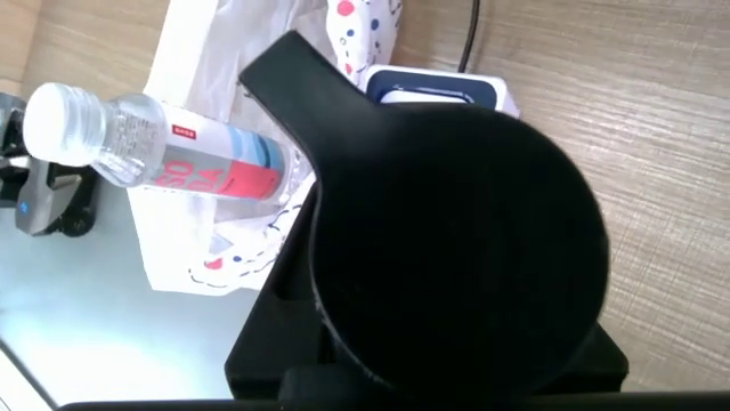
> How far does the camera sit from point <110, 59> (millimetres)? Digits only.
512
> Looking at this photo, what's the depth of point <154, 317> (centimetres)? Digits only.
143.4
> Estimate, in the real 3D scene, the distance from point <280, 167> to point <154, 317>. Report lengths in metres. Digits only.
1.438
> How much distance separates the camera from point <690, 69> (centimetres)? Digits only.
23.1
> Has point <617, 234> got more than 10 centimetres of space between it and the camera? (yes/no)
Yes
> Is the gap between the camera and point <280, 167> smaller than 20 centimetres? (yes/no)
No
